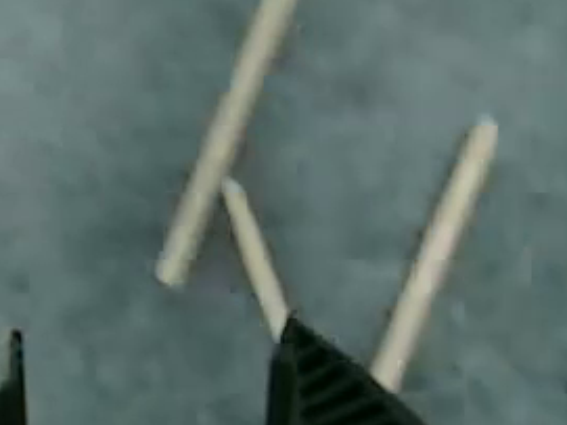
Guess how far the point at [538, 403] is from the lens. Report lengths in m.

about 0.239 m

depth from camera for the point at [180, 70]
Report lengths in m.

about 0.266 m

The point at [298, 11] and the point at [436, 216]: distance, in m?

about 0.070 m

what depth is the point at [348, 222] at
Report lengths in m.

about 0.252 m

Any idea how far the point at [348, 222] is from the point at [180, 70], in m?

about 0.064 m

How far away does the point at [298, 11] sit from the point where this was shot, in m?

about 0.273 m

